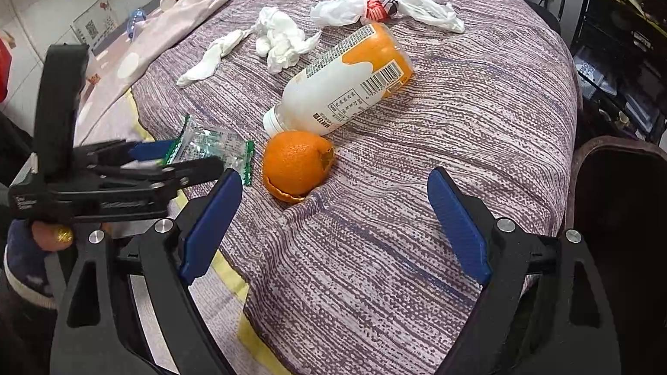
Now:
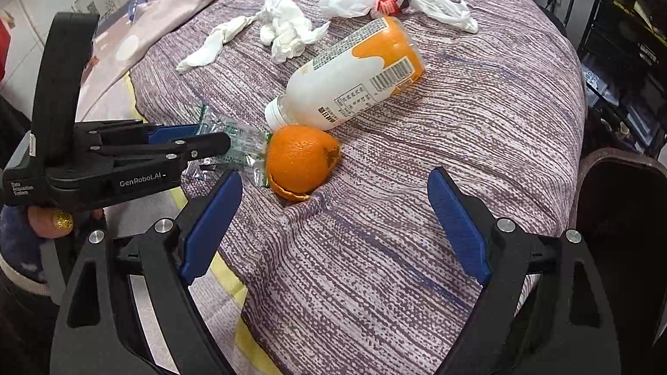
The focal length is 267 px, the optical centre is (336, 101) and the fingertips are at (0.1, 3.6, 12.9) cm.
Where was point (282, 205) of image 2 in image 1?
[281, 208]
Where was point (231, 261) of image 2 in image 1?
[234, 262]
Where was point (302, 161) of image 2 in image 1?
[297, 164]
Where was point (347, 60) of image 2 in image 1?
[338, 67]
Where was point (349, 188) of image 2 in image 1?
[345, 189]
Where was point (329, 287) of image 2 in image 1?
[327, 281]
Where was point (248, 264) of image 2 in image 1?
[249, 263]
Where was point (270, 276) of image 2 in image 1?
[270, 273]
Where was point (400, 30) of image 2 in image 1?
[387, 35]
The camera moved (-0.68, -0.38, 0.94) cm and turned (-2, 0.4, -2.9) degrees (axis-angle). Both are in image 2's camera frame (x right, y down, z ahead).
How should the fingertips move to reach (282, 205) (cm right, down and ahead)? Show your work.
In image 1: (281, 208)
Lens distortion: small
With the camera's turn undone = (281, 208) rotated by (2, -0.4, 2.9) degrees = (275, 195)
Parallax in y = 195 - 205 = -10 px
Pixels from centre = 195 - 101 = 94 px
Depth = (focal length * move down - pixels from centre * move ahead) / parallax = (267 * (-0.38) - 94 * 0.94) / (-10) = (-101.46 - 88.36) / (-10) = -189.82 / (-10) = 19.0 cm
Right of the camera ≈ -4.1 cm
Down from the camera ≈ 7.9 cm
Offset = (right, down, depth) - fingertips = (-4.1, 7.9, 19.0) - (0.1, 3.6, 12.9) = (-4.2, 4.3, 6.1) cm
Would the fingertips close on that exact spot? no
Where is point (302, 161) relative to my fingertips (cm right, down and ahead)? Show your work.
In image 1: (297, 164)
Lens distortion: small
With the camera's turn undone = (297, 164) rotated by (2, -0.4, 2.9) degrees = (293, 152)
Parallax in x = 293 - 302 = -9 px, too small to triangulate
Estimated depth ≈ 18.8 cm
Right of the camera = (x - centre x) * depth / focal length = (302 - 336) * 18.8 / 267 = -2.4 cm
Down from the camera = (y - centre y) * depth / focal length = (161 - 101) * 18.8 / 267 = 4.2 cm
Offset = (right, down, depth) - fingertips = (-2.4, 4.2, 18.8) - (0.1, 3.6, 12.9) = (-2.5, 0.6, 5.9) cm
Would the fingertips close on that exact spot? no
